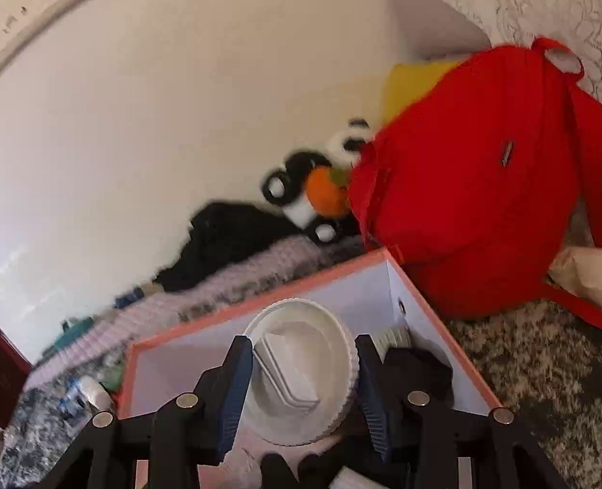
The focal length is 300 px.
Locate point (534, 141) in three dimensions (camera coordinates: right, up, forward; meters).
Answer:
(0.308, 0.146, 0.283)

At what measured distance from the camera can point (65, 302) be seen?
71.5 cm

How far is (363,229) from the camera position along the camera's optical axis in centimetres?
43.6

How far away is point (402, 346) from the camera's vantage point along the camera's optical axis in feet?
1.02

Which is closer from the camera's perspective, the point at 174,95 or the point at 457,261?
the point at 457,261

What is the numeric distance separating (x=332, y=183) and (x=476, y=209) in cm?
28.0

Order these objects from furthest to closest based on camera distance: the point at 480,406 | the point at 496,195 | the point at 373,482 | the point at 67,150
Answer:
the point at 67,150 → the point at 496,195 → the point at 373,482 → the point at 480,406

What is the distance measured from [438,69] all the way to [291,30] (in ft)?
1.19

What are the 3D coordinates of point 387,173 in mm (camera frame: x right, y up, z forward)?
(127, 106, 415)

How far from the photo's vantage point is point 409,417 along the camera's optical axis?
0.234 ft

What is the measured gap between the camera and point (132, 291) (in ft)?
2.50

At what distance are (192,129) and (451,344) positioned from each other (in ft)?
2.26

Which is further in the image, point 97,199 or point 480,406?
point 97,199

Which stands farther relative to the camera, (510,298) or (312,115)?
(312,115)

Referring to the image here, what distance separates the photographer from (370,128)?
2.050ft

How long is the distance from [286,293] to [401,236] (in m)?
0.18

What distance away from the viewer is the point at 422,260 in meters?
0.38

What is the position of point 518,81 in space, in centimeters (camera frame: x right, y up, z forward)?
(30.9, 24.5, 28.8)

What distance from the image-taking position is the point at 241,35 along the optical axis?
1.880ft

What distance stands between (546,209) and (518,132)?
110mm

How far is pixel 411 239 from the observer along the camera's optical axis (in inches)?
15.19

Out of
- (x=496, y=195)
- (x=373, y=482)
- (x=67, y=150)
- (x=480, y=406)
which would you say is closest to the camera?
(x=480, y=406)
